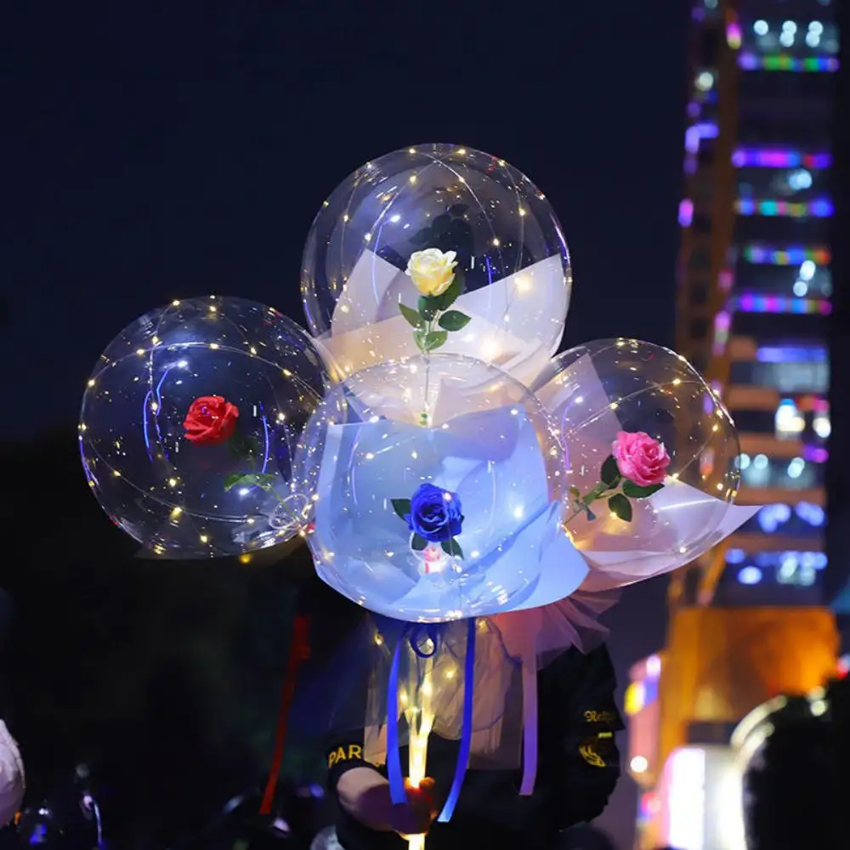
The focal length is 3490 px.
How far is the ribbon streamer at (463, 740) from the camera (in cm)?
546.4
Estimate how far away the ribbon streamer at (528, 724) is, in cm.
556.1
